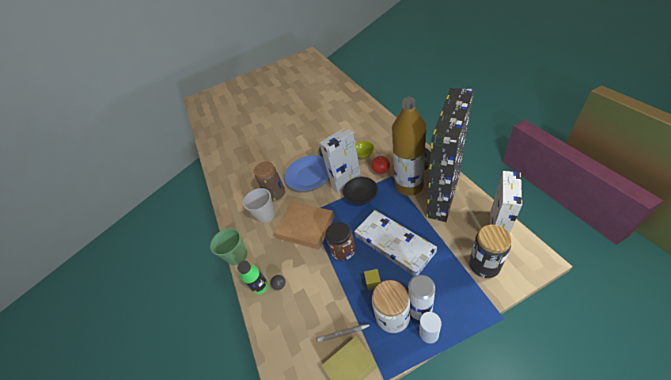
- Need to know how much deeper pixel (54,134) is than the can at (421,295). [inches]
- Around 54.2 inches deeper.
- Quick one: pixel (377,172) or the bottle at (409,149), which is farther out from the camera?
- I'd go with pixel (377,172).
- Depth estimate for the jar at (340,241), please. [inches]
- 31.2 inches, roughly.
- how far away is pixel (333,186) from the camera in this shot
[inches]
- Roughly 40.4 inches from the viewpoint.
